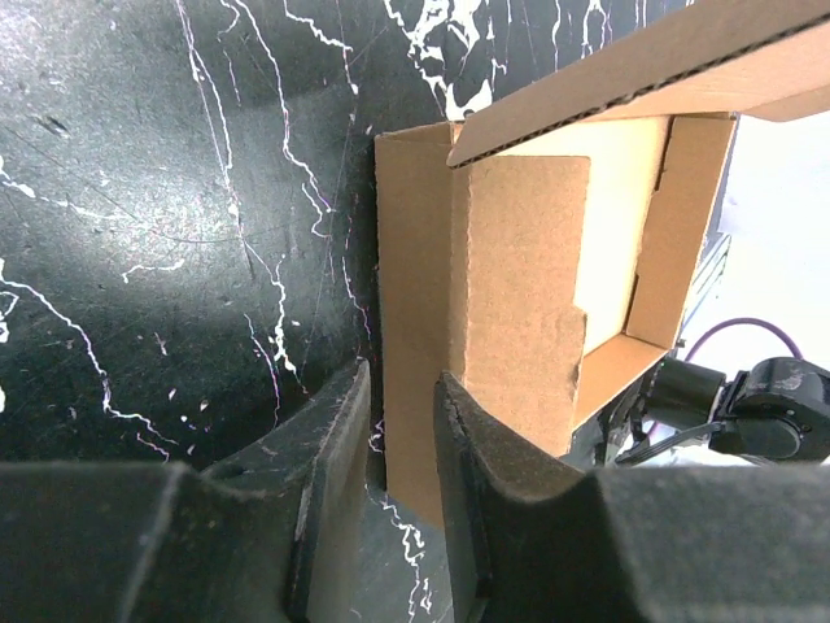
gripper has to go right for the plain brown corrugated-cardboard paper box at x=542, y=223? Yes or no?
Yes.
